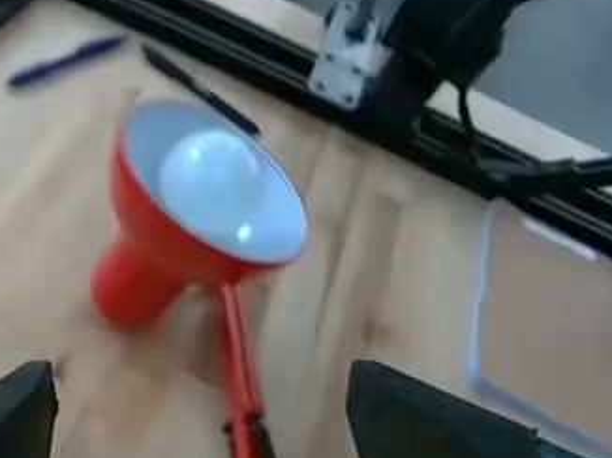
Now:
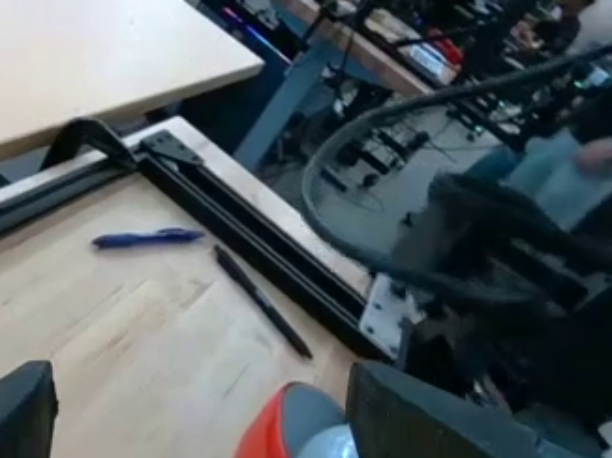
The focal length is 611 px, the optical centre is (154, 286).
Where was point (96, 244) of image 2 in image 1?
[13, 84]
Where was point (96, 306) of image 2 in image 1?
[24, 147]
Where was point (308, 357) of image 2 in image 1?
[256, 133]
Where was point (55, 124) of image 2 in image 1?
out of view
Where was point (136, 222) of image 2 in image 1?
[53, 45]
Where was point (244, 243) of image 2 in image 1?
[173, 32]
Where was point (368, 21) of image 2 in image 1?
out of view
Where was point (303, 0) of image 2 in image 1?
out of view
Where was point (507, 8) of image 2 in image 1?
out of view
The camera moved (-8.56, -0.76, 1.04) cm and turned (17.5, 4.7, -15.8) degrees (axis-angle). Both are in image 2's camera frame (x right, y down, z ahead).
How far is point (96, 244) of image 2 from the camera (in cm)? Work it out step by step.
Match in image 1: (13, 84)
Lens distortion: small
With the camera's turn undone = (13, 84) rotated by (-17.5, -4.7, 15.8) degrees = (3, 238)
Parallax in x = 3 - 96 = -93 px
Pixels from centre = 3 - 154 = -151 px
Depth = (focal length * move right - pixels from centre * move ahead) / parallax = (611 * (-8.56) - (-151) * 1.04) / (-93) = (-5230.16 - (-157.04)) / (-93) = -5073.12 / (-93) = 54.5 cm
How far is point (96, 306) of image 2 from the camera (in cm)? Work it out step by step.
Match in image 1: (24, 147)
Lens distortion: small
With the camera's turn undone = (24, 147) rotated by (-17.5, -4.7, 15.8) degrees = (-7, 296)
Parallax in x = -7 - 96 = -103 px
Pixels from centre = -7 - 154 = -161 px
Depth = (focal length * move right - pixels from centre * move ahead) / parallax = (611 * (-8.56) - (-161) * 1.04) / (-103) = (-5230.16 - (-167.44)) / (-103) = -5062.72 / (-103) = 49.2 cm
